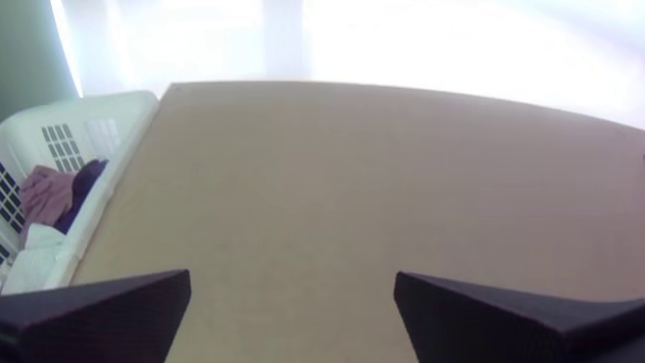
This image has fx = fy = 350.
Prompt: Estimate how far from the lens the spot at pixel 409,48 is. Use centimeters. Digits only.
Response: 72.5

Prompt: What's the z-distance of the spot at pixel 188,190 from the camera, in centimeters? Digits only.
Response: 37.8

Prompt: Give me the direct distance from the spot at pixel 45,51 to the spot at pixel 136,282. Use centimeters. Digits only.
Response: 103.1

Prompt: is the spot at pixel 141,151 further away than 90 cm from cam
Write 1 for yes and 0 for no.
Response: 0

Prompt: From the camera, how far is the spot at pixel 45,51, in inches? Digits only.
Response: 27.7

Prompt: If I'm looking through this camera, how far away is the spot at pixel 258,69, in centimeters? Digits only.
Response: 77.3

